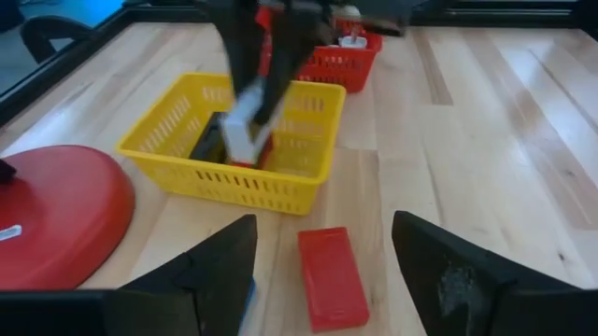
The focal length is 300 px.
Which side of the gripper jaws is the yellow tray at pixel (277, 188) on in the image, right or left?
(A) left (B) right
(A)
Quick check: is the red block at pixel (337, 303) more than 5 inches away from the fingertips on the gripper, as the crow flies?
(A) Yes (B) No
(B)
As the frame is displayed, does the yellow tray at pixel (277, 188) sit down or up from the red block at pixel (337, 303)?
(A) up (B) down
(A)
